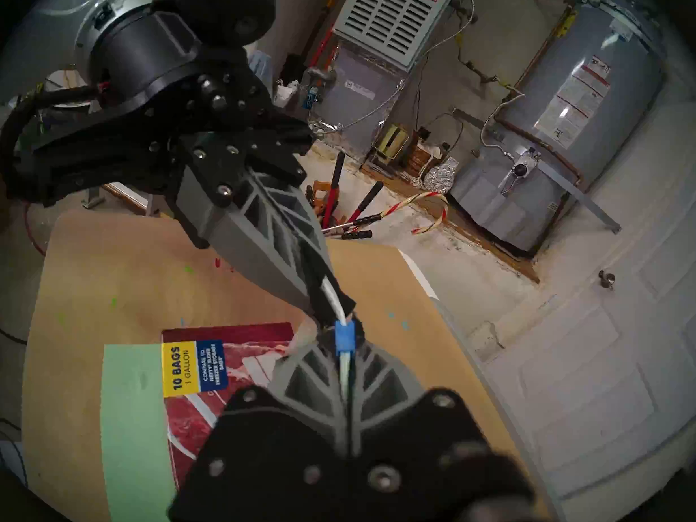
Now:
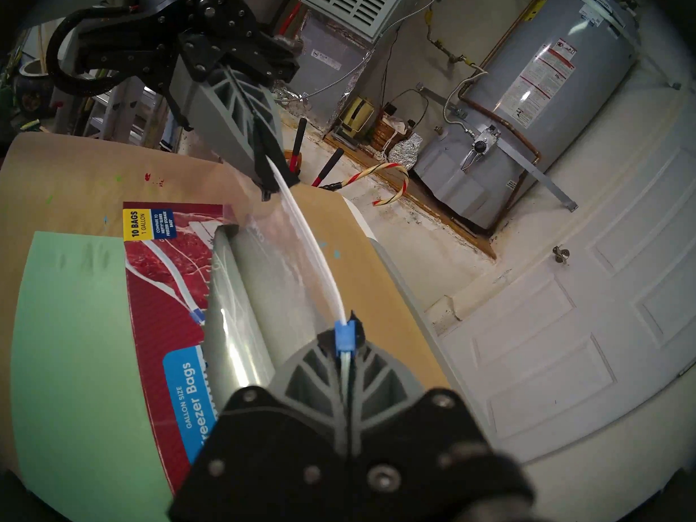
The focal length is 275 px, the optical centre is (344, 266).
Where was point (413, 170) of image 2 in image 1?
[450, 194]
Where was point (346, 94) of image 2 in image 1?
[381, 123]
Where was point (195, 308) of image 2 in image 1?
hidden
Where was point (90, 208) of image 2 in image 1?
[164, 310]
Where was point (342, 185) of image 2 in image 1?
[381, 216]
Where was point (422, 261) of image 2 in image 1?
[463, 287]
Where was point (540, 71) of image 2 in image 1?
[576, 89]
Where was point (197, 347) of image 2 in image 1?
hidden
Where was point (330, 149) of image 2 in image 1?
[367, 180]
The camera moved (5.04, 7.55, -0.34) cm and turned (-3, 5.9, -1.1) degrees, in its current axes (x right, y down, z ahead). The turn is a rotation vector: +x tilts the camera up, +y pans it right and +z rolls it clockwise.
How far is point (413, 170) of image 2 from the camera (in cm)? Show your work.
In image 1: (450, 194)
Lens distortion: small
Without the rotation = (450, 194) rotated by (3, -5.9, 1.1) degrees = (421, 183)
Disparity in y = 183 - 170 = 13 px
Pixels from centre = 183 - 266 = -83 px
Depth = (focal length * move down - pixels from centre * move ahead) / disparity = (275 * 7.55 - (-83) * (-0.34)) / 13 = (2076.25 - 28.22) / 13 = 2048.03 / 13 = 157.5 cm
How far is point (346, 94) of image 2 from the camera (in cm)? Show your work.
In image 1: (381, 123)
Lens distortion: too large to triangulate
Depth by eye ≈ 126.4 cm
